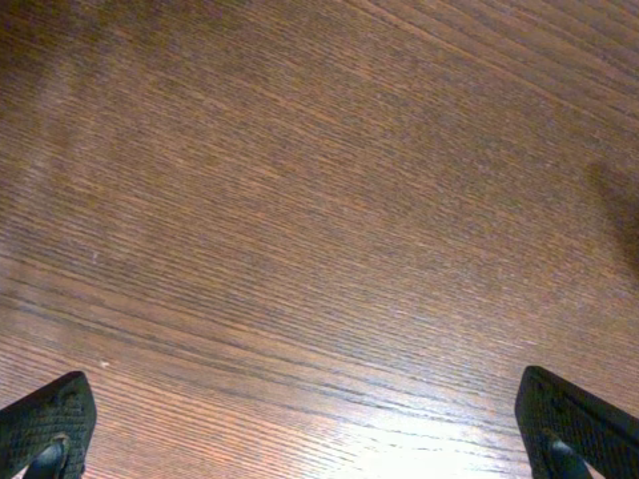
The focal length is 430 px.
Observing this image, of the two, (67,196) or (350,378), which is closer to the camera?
(67,196)

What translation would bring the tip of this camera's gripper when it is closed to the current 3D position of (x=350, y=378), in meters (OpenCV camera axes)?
(0.017, 0.028, 0.097)

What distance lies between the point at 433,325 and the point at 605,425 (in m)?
0.123

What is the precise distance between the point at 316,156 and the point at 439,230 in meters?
0.062

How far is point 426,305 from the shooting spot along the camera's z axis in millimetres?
191

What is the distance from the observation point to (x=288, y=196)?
180 mm

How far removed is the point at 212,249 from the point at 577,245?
16.1 cm

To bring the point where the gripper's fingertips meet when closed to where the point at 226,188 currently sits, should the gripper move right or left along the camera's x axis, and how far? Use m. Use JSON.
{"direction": "left", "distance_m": 0.035}

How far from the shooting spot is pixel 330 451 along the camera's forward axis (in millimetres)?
196

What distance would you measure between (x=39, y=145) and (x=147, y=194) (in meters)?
0.046

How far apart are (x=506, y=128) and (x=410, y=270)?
7.3 centimetres

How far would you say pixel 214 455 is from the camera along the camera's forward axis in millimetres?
191

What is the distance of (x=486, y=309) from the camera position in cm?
19.4

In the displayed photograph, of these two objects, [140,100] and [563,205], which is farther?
[563,205]

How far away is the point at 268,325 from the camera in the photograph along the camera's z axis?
0.609ft

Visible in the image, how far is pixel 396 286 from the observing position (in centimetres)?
18.9

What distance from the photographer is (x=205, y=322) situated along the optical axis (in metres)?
0.183

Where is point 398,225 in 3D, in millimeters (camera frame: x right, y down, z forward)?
(34, -6, 186)

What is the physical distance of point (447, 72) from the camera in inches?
7.07

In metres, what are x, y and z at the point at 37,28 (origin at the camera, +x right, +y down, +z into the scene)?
(-0.109, -0.081, 0.162)

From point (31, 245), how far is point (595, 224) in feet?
0.793

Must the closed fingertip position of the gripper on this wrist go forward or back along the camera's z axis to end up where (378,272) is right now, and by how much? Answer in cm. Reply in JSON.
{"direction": "forward", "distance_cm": 9.2}

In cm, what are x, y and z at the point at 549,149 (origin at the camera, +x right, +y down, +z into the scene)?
(9.9, -3.9, 18.8)

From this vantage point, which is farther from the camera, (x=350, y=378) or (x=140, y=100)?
(x=350, y=378)

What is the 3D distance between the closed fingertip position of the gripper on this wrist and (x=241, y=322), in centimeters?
9.4
